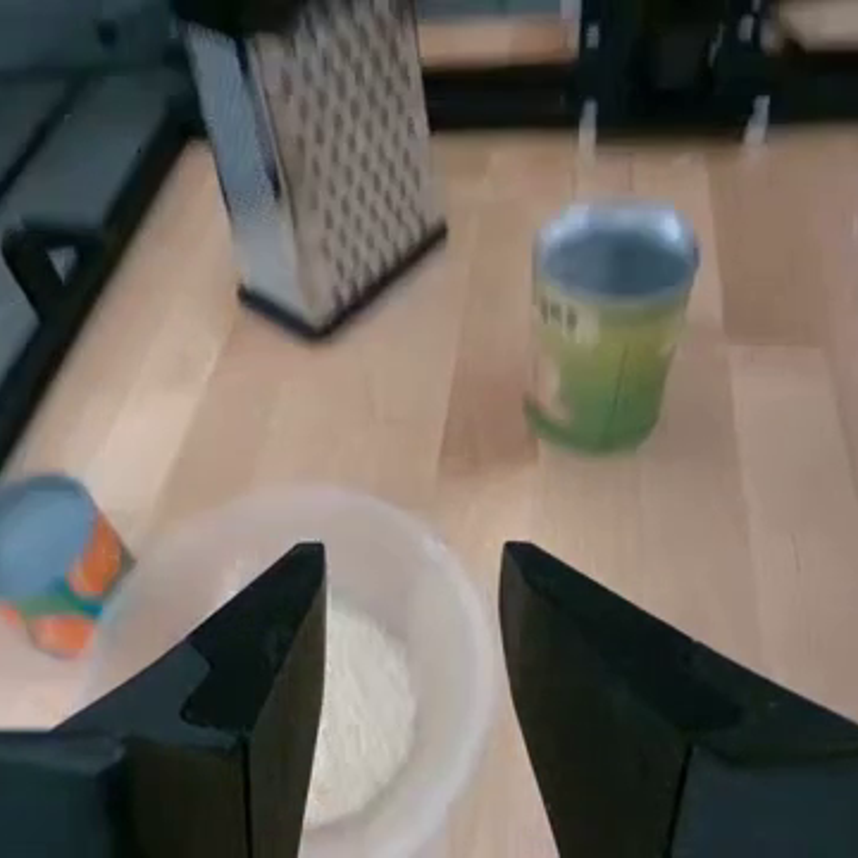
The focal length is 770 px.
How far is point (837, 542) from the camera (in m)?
0.328
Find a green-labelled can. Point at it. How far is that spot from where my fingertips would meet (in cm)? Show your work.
Where the fingertips would meet: at (410, 572), depth ≈ 11.0 cm
Green-labelled can: at (611, 322), depth ≈ 30.8 cm
Ahead = object depth - fingertip depth = 30.8 - 11.0 = 19.8 cm
Right of the fingertips ≈ 9.9 cm
Down from the fingertips ≈ -6.5 cm
Straight-line distance = sqrt(ahead^2 + right^2 + down^2) = sqrt(19.8^2 + 9.9^2 + (-6.5)^2) = 23.1 cm
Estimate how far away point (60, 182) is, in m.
2.304
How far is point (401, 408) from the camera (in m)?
0.415
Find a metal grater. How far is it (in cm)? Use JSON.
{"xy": [320, 153], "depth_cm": 39.1}
